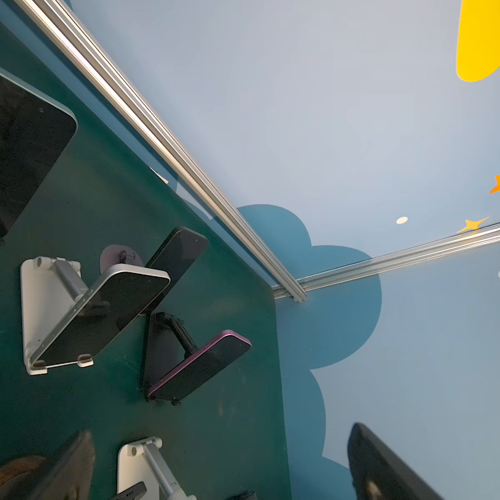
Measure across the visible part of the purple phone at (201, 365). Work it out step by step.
Physical size ~ 14.8 cm
Edges: (156, 399), (241, 336)
Size in the image = sqrt((241 - 156)**2 + (399 - 336)**2) = 106 px
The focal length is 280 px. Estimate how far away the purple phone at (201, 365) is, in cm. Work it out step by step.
Depth = focal length * physical size / size in the image = 280 * 14.8 / 106 = 39.1 cm
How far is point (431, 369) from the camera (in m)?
0.68
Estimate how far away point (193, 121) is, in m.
0.47
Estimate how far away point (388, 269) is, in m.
0.81
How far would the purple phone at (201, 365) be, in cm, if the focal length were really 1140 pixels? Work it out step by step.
Depth = focal length * physical size / size in the image = 1140 * 14.8 / 106 = 159.2 cm
